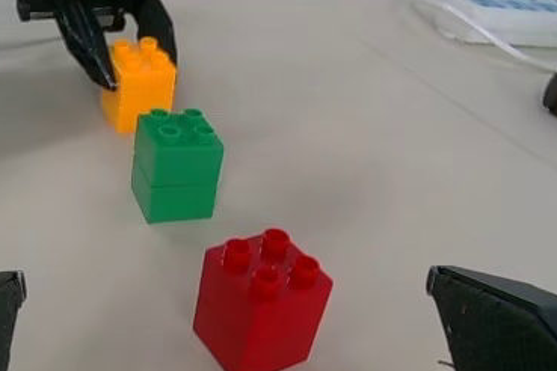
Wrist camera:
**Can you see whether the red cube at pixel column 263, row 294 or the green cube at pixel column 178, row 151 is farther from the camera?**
The green cube.

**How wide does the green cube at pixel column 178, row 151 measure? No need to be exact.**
Approximately 41 mm.

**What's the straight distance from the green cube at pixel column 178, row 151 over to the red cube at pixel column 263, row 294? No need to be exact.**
Approximately 93 mm.

